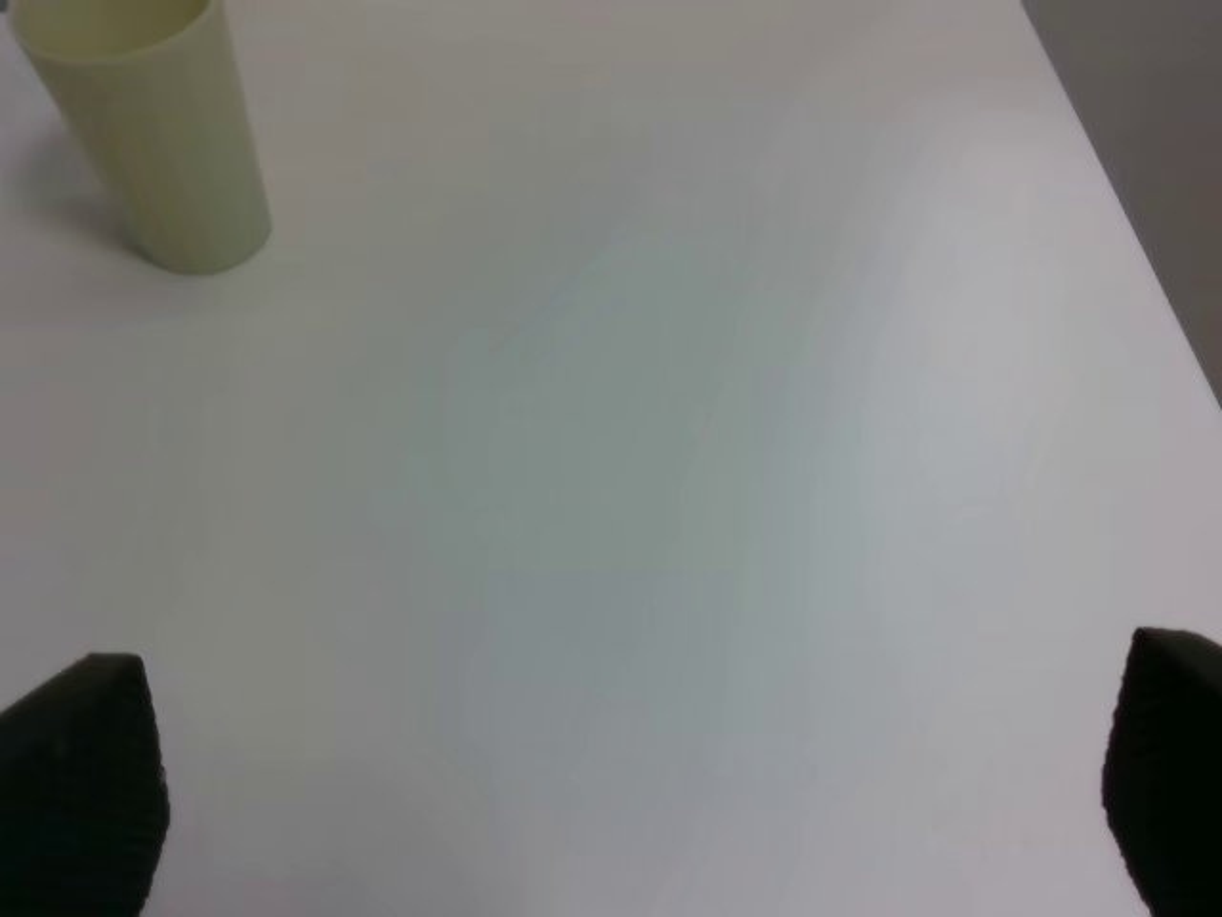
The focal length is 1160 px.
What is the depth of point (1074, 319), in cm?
44.3
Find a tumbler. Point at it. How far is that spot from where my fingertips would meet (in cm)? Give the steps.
Where the fingertips would meet: at (638, 749), depth ≈ 12.0 cm
Tumbler: at (153, 136), depth ≈ 35.8 cm
Forward = object depth - fingertip depth = 35.8 - 12.0 = 23.8 cm
Right of the fingertips ≈ -14.3 cm
Down from the fingertips ≈ -12.8 cm
Straight-line distance = √(forward² + right² + down²) = √(23.8² + (-14.3)² + (-12.8)²) = 30.6 cm
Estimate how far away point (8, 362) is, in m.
0.396
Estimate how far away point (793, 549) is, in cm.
37.1
